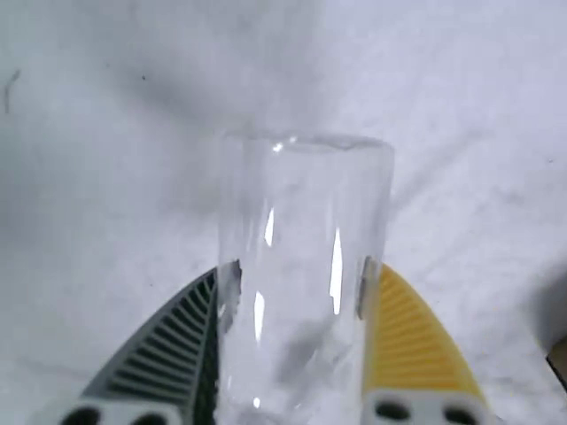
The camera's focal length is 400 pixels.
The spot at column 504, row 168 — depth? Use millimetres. 149 mm.
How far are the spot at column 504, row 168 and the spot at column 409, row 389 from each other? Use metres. 0.10 m.
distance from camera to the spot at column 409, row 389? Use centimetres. 8 cm.
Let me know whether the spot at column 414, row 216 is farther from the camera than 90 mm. Yes.
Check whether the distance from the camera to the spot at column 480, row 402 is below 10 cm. Yes.
